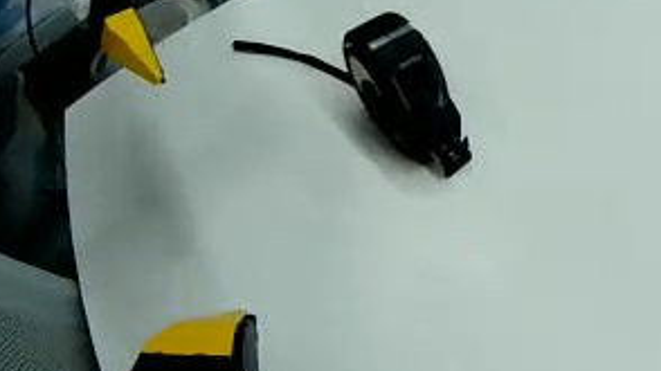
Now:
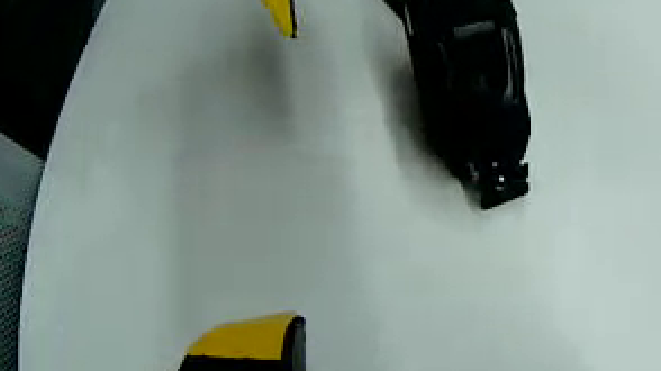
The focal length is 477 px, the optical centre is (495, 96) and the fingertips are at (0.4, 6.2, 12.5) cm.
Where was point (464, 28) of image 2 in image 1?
[404, 63]
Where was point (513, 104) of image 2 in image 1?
[443, 104]
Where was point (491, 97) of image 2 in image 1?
[430, 104]
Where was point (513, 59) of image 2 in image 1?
[437, 75]
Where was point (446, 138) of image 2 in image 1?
[409, 141]
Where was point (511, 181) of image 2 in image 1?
[459, 153]
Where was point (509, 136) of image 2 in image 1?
[446, 125]
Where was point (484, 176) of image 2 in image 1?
[441, 156]
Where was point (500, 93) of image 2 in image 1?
[435, 99]
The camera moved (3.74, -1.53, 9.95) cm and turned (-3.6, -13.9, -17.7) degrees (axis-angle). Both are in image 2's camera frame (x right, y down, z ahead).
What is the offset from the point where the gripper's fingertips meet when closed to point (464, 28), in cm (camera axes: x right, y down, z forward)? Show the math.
Same point in image 1: (404, 63)
Lens distortion: small
With the camera's turn undone = (404, 63) rotated by (3.6, 13.9, 17.7) degrees = (538, 25)
Parallax in x = 538 − 464 = 74 px
Pixels from centre = 538 − 495 = 43 px
Depth = (focal length × move right − pixels from centre × move ahead) ÷ parallax = (477 × 3.74 − 43 × 9.95) ÷ 74 = (1783.98 − 427.85) ÷ 74 = 1356.13 ÷ 74 = 18.3 cm
Right of the camera = (x − centre x) × depth ÷ focal length = (464 − 495) × 18.3 ÷ 477 = -1.2 cm
Down from the camera = (y − centre y) × depth ÷ focal length = (28 − 96) × 18.3 ÷ 477 = -2.6 cm
From the fingertips = (right, down, depth) − fingertips = (-1.2, -2.6, 18.3) − (0.4, 6.2, 12.5) = (-1.6, -8.8, 5.8) cm
Would closing now pinch that exact spot? no
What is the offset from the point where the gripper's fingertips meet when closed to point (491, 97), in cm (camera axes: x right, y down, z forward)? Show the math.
Same point in image 1: (430, 104)
Lens distortion: small
With the camera's turn undone = (430, 104) rotated by (3.6, 13.9, 17.7) degrees = (550, 72)
Parallax in x = 550 − 491 = 59 px
Pixels from centre = 550 − 495 = 55 px
Depth = (focal length × move right − pixels from centre × move ahead) ÷ parallax = (477 × 3.74 − 55 × 9.95) ÷ 59 = (1783.98 − 547.25) ÷ 59 = 1236.73 ÷ 59 = 21.0 cm
Right of the camera = (x − centre x) × depth ÷ focal length = (491 − 495) × 21.0 ÷ 477 = -0.2 cm
Down from the camera = (y − centre y) × depth ÷ focal length = (97 − 96) × 21.0 ÷ 477 = 0.0 cm
From the fingertips = (right, down, depth) − fingertips = (-0.2, 0.0, 21.0) − (0.4, 6.2, 12.5) = (-0.6, -6.2, 8.5) cm
Would closing now pinch that exact spot? no
